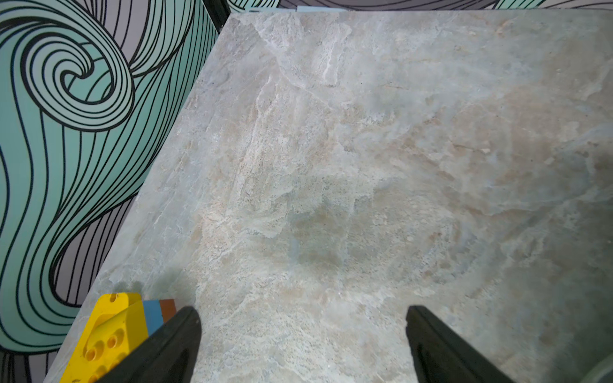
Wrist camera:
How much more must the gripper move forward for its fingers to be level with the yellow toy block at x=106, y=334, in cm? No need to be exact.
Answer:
3 cm
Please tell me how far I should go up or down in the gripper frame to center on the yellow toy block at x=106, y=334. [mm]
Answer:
68 mm down
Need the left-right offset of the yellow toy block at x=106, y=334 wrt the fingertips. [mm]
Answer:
143 mm left
